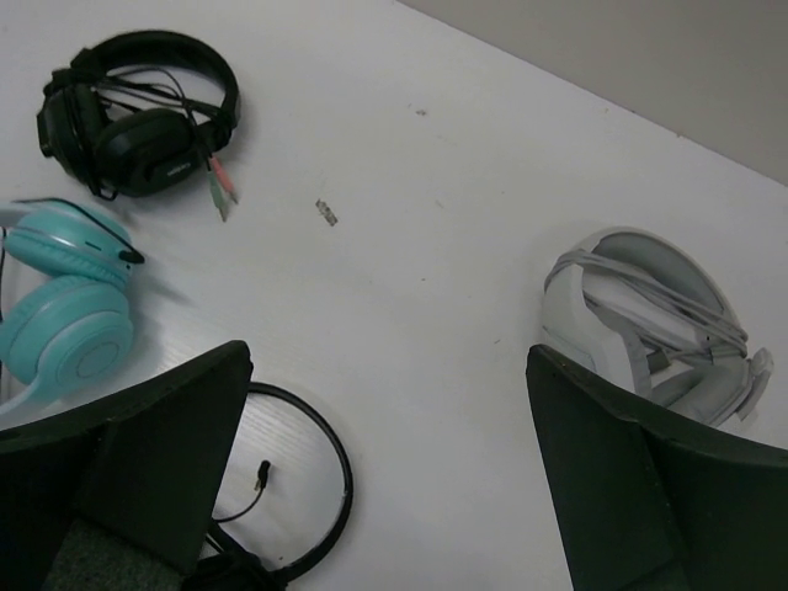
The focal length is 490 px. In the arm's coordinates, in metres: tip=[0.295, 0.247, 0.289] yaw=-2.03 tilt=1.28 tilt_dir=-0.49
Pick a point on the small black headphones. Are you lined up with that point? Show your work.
Small black headphones: pixel (143, 153)
Where the gripper would land if it went straight down: (359, 445)
Offset right in the picture ≈ -0.191 m
Offset up in the picture ≈ 0.220 m
Picture right, in the arm's axes = (cos(yaw), sin(yaw)) = (cos(-2.03), sin(-2.03)) = (-0.443, -0.896)
Picture up, in the arm's axes = (-sin(yaw), cos(yaw)) = (0.896, -0.443)
Move = offset right · picture right + offset up · picture up = -0.191 · (-0.443, -0.896) + 0.220 · (0.896, -0.443) = (0.282, 0.074) m
Target = tip + move = (0.295, 0.247) + (0.282, 0.074) = (0.577, 0.321) m
Length of the move = √(0.282² + 0.074²) = 0.292 m
Lined up (within 0.02 m)? 0.292 ≥ 0.02, so no
